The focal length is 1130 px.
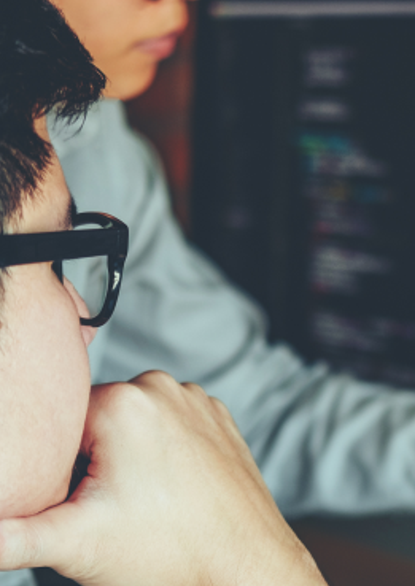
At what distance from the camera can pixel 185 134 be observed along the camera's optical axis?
6.00 feet

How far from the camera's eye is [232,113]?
4.09ft

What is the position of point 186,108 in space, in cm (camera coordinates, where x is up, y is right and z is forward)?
(29, -3, 181)

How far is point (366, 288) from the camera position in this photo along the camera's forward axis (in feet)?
3.78

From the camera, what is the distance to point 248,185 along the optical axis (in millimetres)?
1240

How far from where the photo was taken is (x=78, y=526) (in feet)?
1.99

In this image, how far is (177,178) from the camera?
1823 millimetres

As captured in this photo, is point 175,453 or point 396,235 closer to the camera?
point 175,453

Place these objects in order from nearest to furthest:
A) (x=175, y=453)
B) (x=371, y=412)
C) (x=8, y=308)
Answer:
(x=8, y=308) < (x=175, y=453) < (x=371, y=412)

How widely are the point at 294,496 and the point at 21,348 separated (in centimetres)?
60

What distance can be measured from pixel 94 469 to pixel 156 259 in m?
0.52

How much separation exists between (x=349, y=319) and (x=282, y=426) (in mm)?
141

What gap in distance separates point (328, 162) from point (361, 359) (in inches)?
8.2

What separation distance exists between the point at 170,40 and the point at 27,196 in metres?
0.46

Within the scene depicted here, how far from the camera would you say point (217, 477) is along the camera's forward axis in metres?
0.67

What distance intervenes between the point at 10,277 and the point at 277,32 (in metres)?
0.71

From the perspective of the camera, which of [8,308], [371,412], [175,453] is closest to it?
[8,308]

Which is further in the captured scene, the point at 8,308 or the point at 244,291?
the point at 244,291

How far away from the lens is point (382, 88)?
1.12 meters

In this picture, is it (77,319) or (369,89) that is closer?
(77,319)

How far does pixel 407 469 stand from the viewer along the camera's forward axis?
3.47 feet

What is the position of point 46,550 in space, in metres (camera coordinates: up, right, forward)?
(-0.13, -0.08, 0.59)

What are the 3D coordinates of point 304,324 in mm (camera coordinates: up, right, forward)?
(-34, 105, 1219)
